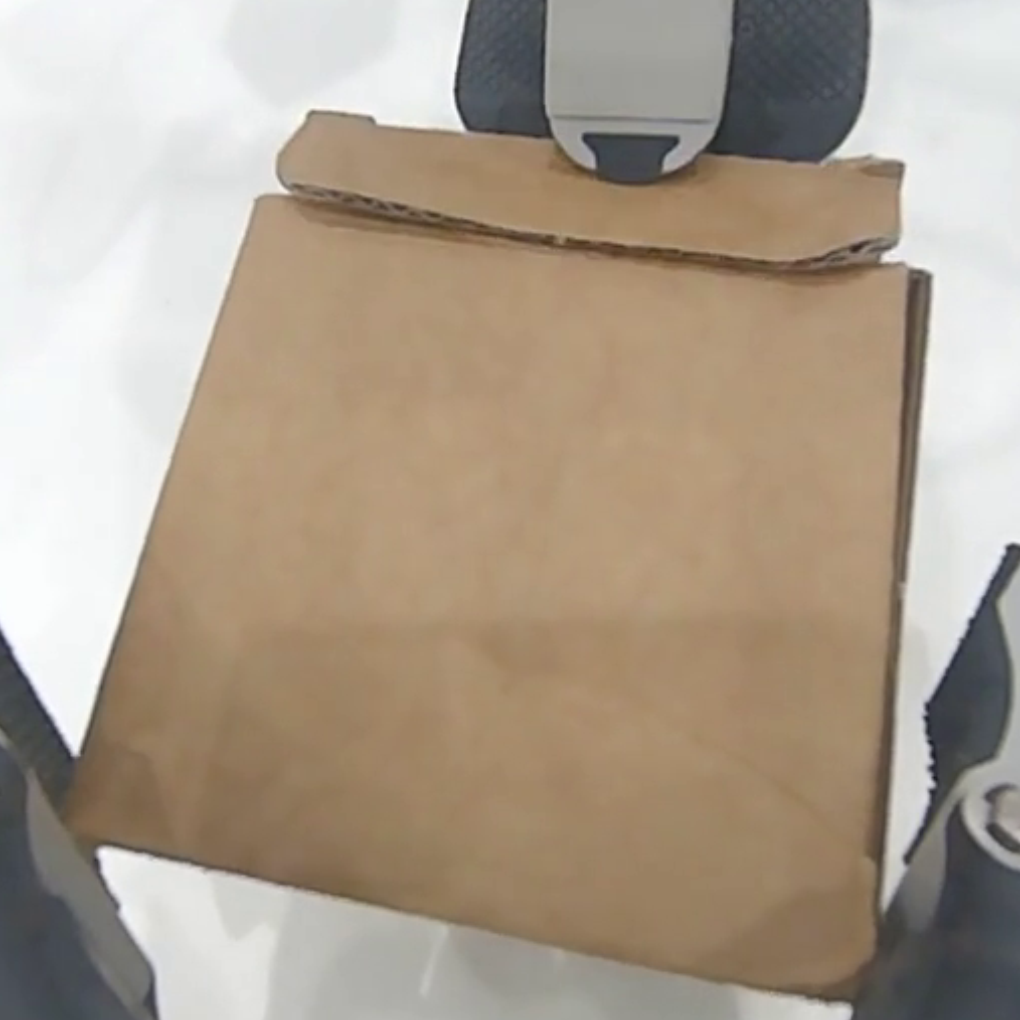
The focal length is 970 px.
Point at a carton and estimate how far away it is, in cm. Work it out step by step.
Location: (522, 397)
Edge pixels: (468, 924), (551, 150)
Apparent size = √((551 − 468)² + (924 − 150)²) = 778 px
True size ≈ 8.8 cm
Distance from the camera = focal length × true size / apparent size = 970 × 8.8 / 778 = 11.0 cm
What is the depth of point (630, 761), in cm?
9.4
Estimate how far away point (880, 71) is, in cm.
21.9
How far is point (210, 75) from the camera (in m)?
0.238
